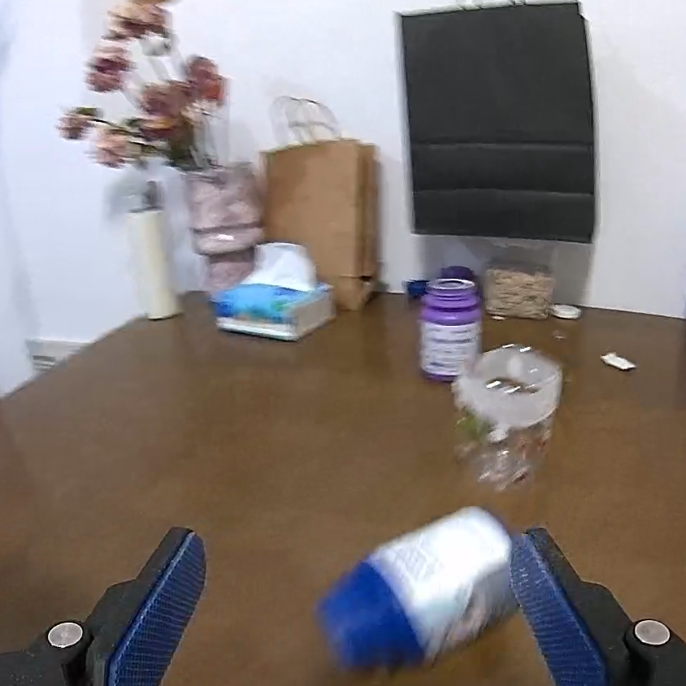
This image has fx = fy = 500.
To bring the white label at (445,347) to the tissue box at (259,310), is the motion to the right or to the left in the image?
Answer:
left
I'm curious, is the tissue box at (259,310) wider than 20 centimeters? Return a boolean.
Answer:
false
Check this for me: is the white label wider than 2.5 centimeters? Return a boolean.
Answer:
true
